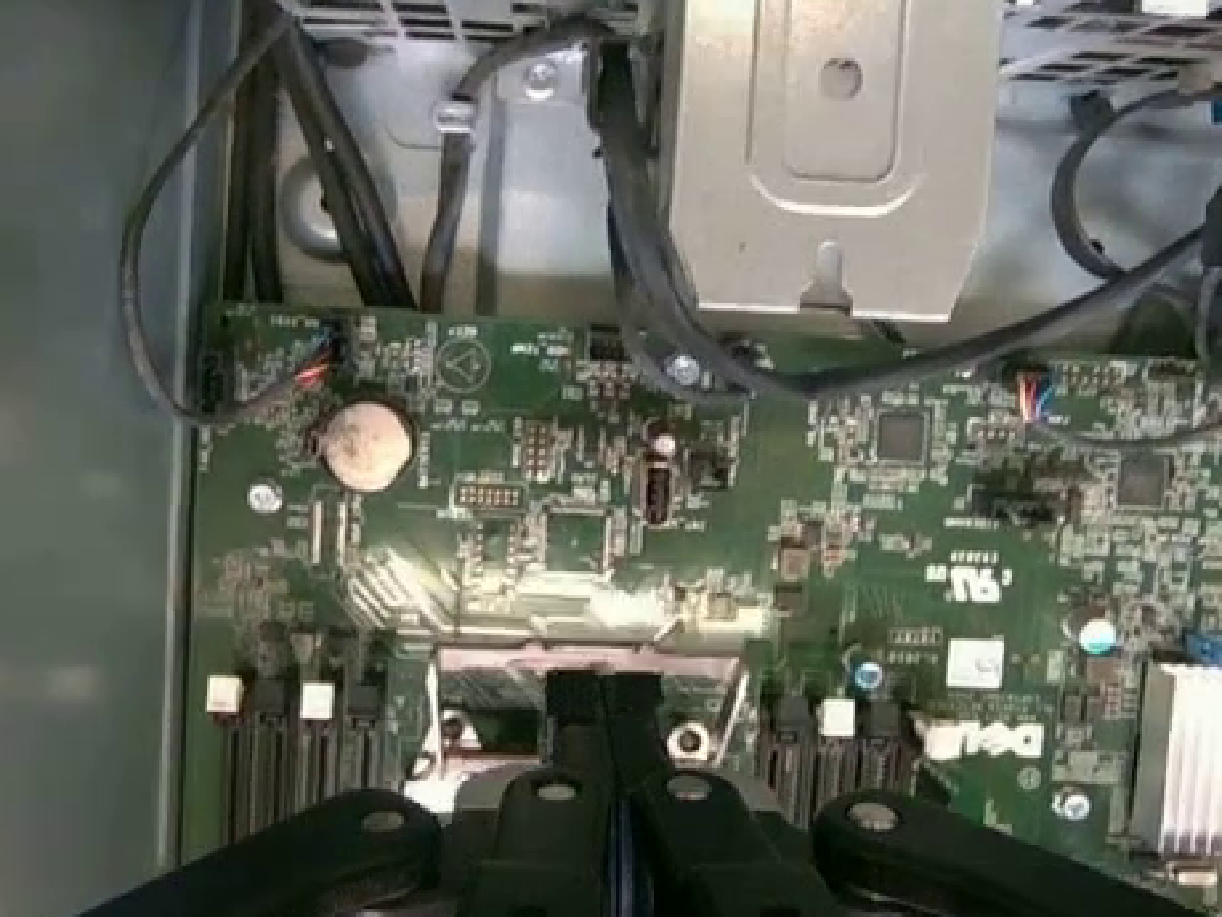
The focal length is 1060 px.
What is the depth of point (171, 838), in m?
0.24
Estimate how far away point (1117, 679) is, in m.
0.25
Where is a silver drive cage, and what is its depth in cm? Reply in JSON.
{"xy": [840, 54], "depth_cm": 15.8}
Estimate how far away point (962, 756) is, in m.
0.25
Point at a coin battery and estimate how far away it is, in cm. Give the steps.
Position in the image: (362, 439)
Edge pixels: (334, 477), (399, 411)
Apparent size = √((399 − 334)² + (477 − 411)²) = 93 px
Real size ≈ 2.1 cm
Distance = focal length × real size ÷ apparent size = 1060 × 2.1 ÷ 93 = 23.9 cm
